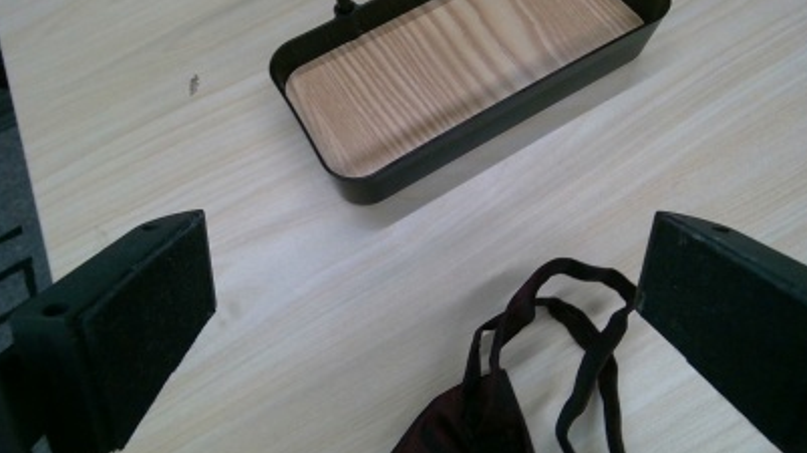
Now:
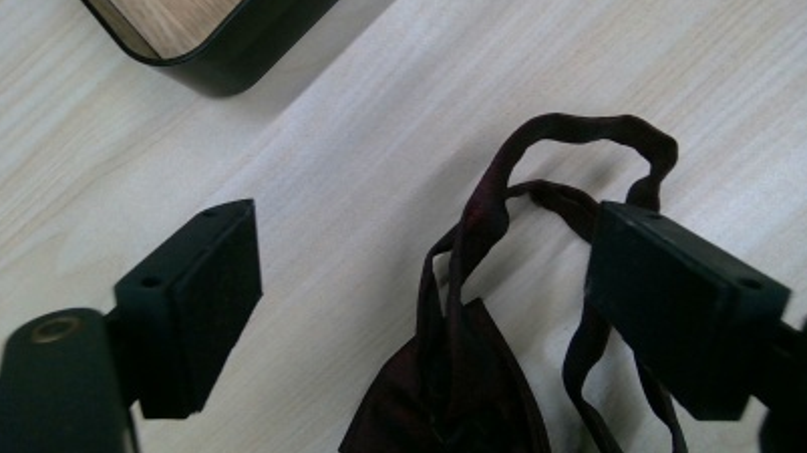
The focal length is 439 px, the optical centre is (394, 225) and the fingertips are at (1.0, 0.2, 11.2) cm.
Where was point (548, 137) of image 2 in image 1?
[565, 272]
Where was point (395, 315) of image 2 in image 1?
[443, 370]
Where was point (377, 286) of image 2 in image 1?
[435, 348]
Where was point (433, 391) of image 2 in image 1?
[469, 418]
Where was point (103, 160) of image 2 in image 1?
[268, 224]
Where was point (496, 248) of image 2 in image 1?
[519, 338]
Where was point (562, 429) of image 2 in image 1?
out of view
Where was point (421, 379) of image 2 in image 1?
[463, 408]
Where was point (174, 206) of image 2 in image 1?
[309, 264]
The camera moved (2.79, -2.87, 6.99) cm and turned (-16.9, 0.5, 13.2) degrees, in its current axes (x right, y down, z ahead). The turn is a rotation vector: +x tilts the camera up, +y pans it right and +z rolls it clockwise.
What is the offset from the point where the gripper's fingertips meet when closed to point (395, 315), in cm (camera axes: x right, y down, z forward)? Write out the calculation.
In image 1: (443, 370)
Lens distortion: small
Corrected for the turn = (443, 370) rotated by (16.9, -0.5, -13.2) degrees = (453, 223)
Parallax in y = 223 − 315 = -92 px
Pixels from centre = 223 − 225 = -2 px
Depth = (focal length × move down − pixels from centre × move ahead) / parallax = (439 × (-2.87) − (-2) × 6.99) / (-92) = (-1259.93 − (-13.98)) / (-92) = -1245.95 / (-92) = 13.5 cm
Right of the camera = (x − centre x) × depth / focal length = (395 − 394) × 13.5 / 439 = 0.0 cm
Down from the camera = (y − centre y) × depth / focal length = (315 − 225) × 13.5 / 439 = 2.8 cm
Offset = (right, down, depth) − fingertips = (0.0, 2.8, 13.5) − (1.0, 0.2, 11.2) = (-1.0, 2.6, 2.3) cm
Between the fingers? no
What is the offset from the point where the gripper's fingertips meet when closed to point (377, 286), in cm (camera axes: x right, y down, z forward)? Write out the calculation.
In image 1: (435, 348)
Lens distortion: small
Corrected for the turn = (435, 348) rotated by (16.9, -0.5, -13.2) degrees = (441, 205)
Parallax in y = 205 − 286 = -81 px
Pixels from centre = 205 − 225 = -20 px
Depth = (focal length × move down − pixels from centre × move ahead) / parallax = (439 × (-2.87) − (-20) × 6.99) / (-81) = (-1259.93 − (-139.8)) / (-81) = -1120.13 / (-81) = 13.8 cm
Right of the camera = (x − centre x) × depth / focal length = (377 − 394) × 13.8 / 439 = -0.5 cm
Down from the camera = (y − centre y) × depth / focal length = (286 − 225) × 13.8 / 439 = 1.9 cm
Offset = (right, down, depth) − fingertips = (-0.5, 1.9, 13.8) − (1.0, 0.2, 11.2) = (-1.5, 1.7, 2.6) cm
Between the fingers? no
